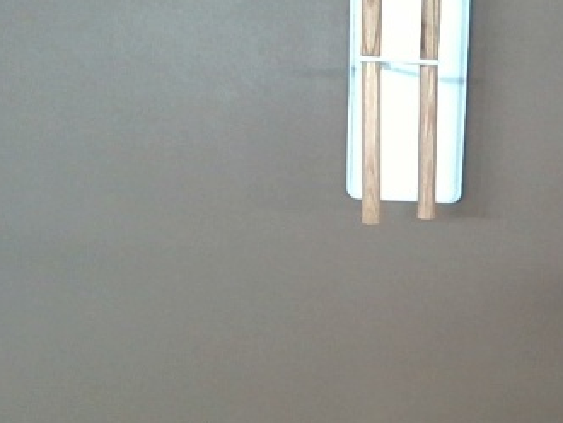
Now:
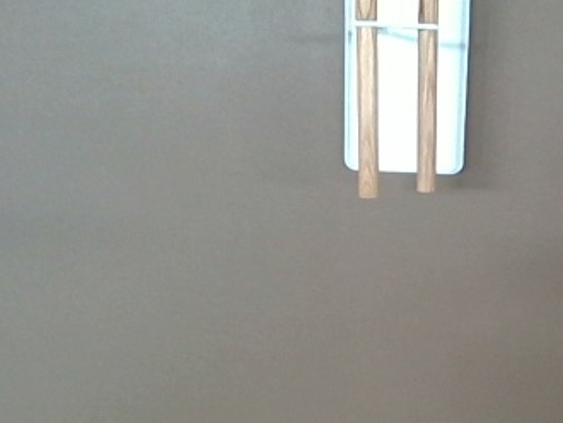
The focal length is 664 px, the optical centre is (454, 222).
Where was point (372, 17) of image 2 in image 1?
[376, 53]
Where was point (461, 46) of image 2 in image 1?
[460, 81]
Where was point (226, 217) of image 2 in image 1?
[231, 244]
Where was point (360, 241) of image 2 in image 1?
[361, 267]
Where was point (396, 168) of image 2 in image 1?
[397, 196]
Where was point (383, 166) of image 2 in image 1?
[384, 194]
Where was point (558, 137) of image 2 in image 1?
[553, 167]
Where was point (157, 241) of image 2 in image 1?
[163, 267]
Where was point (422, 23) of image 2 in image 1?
[423, 58]
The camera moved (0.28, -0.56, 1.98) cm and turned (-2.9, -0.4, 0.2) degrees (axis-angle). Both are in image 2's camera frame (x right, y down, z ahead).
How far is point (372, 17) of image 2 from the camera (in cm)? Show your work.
Same point in image 1: (376, 53)
Lens distortion: small
Without the rotation = (376, 53) rotated by (2.9, 0.4, -0.2) degrees = (379, 17)
Shift in x = 379 - 372 = 7 px, too small to triangulate
Estimated depth ≈ 45.0 cm
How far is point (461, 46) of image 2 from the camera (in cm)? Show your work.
Same point in image 1: (460, 81)
Lens distortion: small
Without the rotation = (460, 81) rotated by (2.9, 0.4, -0.2) degrees = (464, 45)
Shift in x = 464 - 461 = 3 px, too small to triangulate
Estimated depth ≈ 55.4 cm
